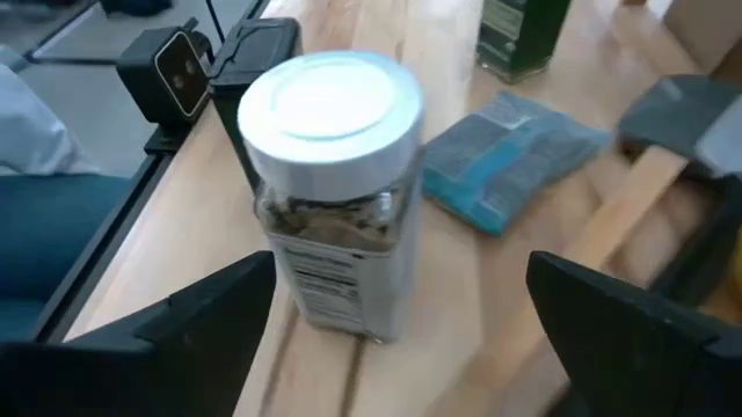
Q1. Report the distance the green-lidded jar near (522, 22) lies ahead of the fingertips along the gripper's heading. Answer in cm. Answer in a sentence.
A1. In the pointing direction, the distance still to close between the jaws and the green-lidded jar near (522, 22) is 16.5 cm.

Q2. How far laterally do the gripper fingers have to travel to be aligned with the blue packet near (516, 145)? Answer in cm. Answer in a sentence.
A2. The horizontal offset in the image from the tool tip to the blue packet near (516, 145) is 6.8 cm right.

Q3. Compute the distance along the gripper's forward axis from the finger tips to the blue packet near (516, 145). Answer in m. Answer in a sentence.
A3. Projected onto the approach axis, the distance from the fingertips to the blue packet near (516, 145) comes to 0.103 m.

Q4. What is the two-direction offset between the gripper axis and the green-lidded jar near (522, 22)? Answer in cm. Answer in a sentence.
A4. The in-plane displacement from the gripper axis to the green-lidded jar near (522, 22) amounts to 8.5 cm right and 8.2 cm up.

